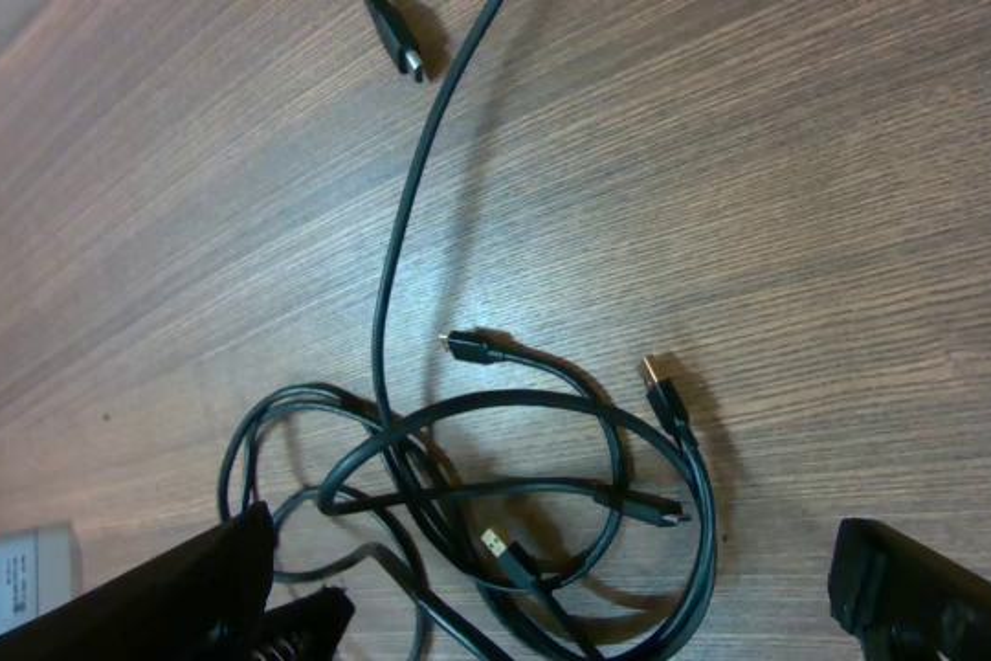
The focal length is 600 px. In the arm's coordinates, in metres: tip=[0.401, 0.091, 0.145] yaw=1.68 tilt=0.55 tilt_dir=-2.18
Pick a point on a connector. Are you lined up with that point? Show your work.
Connector: at (467, 346)
Spot straight below the gripper: (726, 390)
Error right in the picture: about -0.117 m
Error up in the picture: about 0.013 m
Picture right, in the arm's axes = (cos(yaw), sin(yaw)) = (cos(1.68), sin(1.68)) = (-0.109, 0.994)
Picture up, in the arm's axes = (-sin(yaw), cos(yaw)) = (-0.994, -0.109)
Move = error right * picture right + error up * picture up = -0.117 * (-0.109, 0.994) + 0.013 * (-0.994, -0.109) = (0.000, -0.118) m
Target = tip + move = (0.401, 0.091) + (0.000, -0.118) = (0.401, -0.027) m
Distance to move = sqrt(0.000^2 + (-0.118)^2) = 0.118 m
Lined up (within 0.02 m)? 0.118 >= 0.02, so no
